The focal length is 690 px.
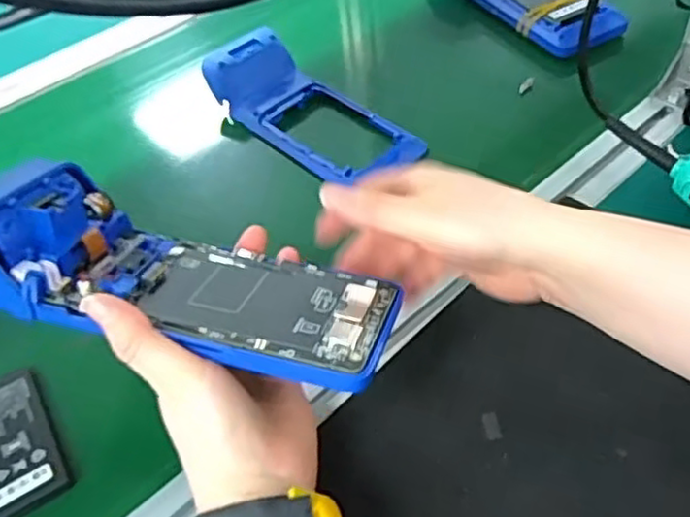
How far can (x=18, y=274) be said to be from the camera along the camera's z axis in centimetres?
33.7

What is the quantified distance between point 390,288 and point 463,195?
0.062m

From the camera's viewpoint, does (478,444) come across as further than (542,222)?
Yes

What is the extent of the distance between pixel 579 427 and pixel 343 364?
0.143 meters

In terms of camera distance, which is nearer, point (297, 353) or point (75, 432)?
point (297, 353)

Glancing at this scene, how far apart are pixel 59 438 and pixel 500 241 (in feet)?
0.883

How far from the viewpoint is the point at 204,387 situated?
312 mm

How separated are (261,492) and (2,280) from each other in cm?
15.8

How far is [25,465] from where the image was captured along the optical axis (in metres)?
0.390

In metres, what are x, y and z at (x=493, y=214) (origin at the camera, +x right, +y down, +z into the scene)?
(0.072, -0.021, 0.329)

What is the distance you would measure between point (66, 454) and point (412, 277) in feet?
0.710

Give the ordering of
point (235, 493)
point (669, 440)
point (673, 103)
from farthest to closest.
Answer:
1. point (673, 103)
2. point (669, 440)
3. point (235, 493)

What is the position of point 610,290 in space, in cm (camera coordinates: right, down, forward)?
(12.5, 1.5, 31.9)

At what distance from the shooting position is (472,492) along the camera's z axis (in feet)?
1.124

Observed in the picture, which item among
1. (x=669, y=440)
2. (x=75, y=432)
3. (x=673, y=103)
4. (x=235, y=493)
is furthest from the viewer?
(x=673, y=103)

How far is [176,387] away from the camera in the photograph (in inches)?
12.37

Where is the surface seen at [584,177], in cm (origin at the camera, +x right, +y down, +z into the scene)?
(17.5, -5.9, 49.1)

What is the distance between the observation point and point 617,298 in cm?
32.0

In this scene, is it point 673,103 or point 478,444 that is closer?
point 478,444

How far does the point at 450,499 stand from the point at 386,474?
0.033 m

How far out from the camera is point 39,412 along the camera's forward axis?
0.412 meters

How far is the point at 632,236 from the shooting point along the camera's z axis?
321 millimetres

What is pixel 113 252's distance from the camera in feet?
1.226
